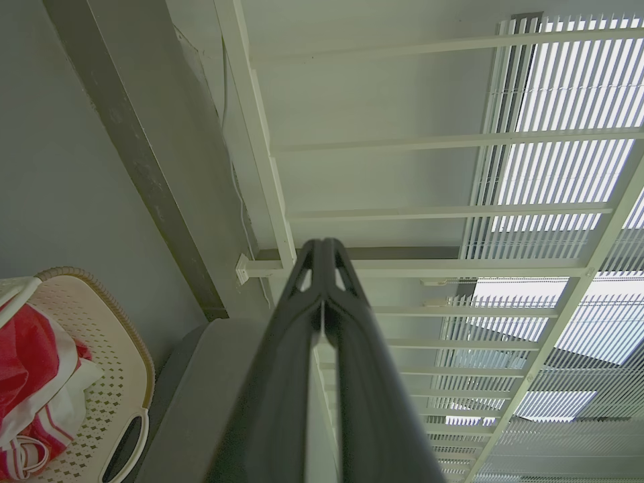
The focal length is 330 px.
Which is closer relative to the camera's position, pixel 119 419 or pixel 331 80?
pixel 119 419

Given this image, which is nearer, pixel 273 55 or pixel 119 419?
pixel 119 419

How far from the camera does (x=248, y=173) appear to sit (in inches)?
37.67

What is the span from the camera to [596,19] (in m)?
0.653

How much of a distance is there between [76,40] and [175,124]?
0.221 meters

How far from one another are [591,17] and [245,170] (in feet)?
2.872

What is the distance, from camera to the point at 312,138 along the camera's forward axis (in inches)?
34.54

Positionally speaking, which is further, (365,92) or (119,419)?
(365,92)

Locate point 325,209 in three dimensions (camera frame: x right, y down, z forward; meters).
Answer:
(0.012, -0.100, 1.027)

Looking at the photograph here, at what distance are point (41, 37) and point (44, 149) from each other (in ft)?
0.561

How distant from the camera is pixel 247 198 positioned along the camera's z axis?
1.007 metres

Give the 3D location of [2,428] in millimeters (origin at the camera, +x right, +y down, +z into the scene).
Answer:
(-389, 229, 372)

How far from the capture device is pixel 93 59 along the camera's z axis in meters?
0.502

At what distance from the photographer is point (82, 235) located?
524mm

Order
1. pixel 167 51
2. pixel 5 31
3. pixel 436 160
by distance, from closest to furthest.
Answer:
pixel 5 31, pixel 167 51, pixel 436 160

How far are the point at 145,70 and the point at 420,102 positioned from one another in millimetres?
620

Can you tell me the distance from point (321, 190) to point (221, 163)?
0.297 metres

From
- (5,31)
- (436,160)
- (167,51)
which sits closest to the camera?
(5,31)

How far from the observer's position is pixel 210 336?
801 mm

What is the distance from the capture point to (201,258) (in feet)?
2.514

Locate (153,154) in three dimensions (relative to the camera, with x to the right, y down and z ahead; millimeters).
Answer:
(-317, -164, 604)

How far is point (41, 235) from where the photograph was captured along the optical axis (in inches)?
17.92

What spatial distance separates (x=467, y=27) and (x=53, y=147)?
2.664ft
